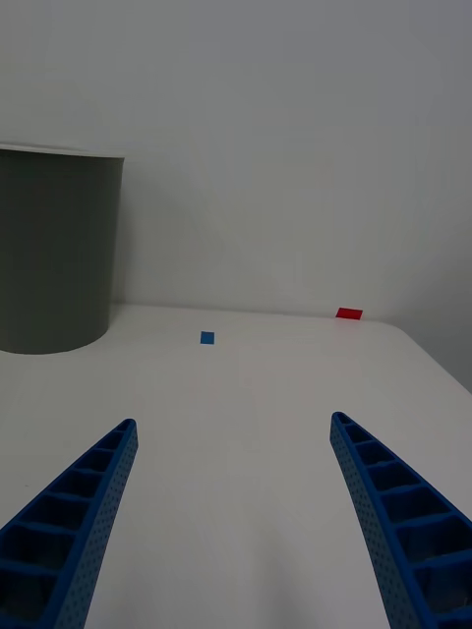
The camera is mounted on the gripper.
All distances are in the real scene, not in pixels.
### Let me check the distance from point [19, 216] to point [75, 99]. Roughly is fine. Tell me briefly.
Point [19, 216] and point [75, 99] sit about 9 inches from each other.

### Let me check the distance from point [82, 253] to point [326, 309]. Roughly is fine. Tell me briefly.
Point [82, 253] and point [326, 309] sit about 15 inches from each other.

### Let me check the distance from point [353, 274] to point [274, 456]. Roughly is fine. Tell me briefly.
Point [353, 274] and point [274, 456] sit about 15 inches from each other.

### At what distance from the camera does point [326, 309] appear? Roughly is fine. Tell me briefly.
In camera coordinates, point [326, 309] has a depth of 26 inches.

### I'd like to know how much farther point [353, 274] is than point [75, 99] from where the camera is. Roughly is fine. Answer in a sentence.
Point [353, 274] is farther from the camera than point [75, 99] by 3 inches.

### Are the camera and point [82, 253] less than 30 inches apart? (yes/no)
Yes

